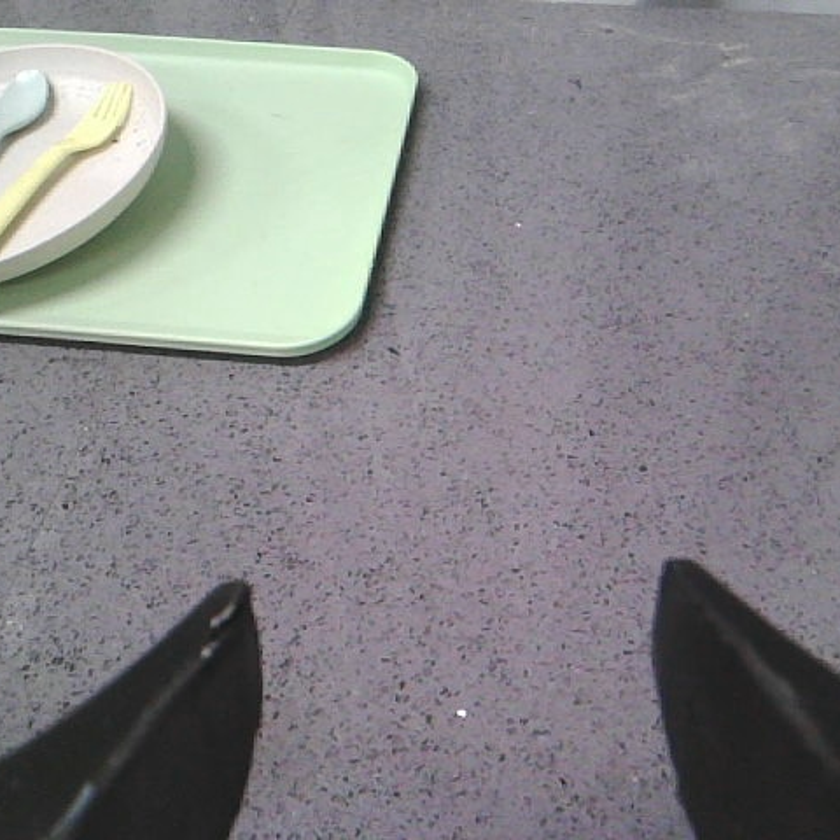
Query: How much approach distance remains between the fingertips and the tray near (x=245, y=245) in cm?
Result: approx. 34 centimetres
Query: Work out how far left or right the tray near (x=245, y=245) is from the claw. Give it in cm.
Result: left by 11 centimetres
